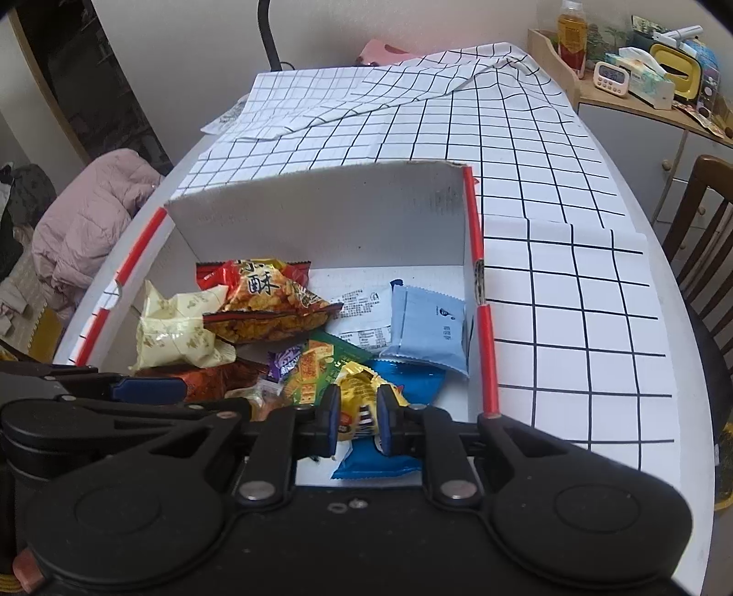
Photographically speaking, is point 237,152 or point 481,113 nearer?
point 481,113

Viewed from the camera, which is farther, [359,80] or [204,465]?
[359,80]

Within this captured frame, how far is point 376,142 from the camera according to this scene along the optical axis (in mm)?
465

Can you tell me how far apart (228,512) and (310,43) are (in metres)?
1.03

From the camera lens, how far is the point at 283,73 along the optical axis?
2.130 feet

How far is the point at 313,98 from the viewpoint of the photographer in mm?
621

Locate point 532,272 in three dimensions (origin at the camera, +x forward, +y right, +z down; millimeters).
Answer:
(285, 158, -36)

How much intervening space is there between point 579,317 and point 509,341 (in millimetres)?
72

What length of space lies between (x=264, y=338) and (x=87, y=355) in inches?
5.80

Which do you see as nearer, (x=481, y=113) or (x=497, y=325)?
(x=497, y=325)

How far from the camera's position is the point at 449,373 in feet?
0.81

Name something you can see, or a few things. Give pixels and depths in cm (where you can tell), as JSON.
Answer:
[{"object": "tissue pack", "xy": [645, 69]}, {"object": "small white timer", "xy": [609, 78], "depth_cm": 42.5}, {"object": "wooden side shelf", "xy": [641, 104]}, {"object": "pink padded jacket", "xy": [87, 220], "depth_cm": 74.6}, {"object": "orange-filled bottle", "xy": [571, 33]}]

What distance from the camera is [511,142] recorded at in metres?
0.41

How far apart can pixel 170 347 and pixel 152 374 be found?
3.7 cm

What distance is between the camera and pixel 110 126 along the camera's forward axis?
2.41m

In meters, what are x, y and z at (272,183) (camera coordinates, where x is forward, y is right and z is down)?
(0.258, -0.071, -0.105)

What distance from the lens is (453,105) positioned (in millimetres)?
507

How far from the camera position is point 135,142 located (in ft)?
8.32
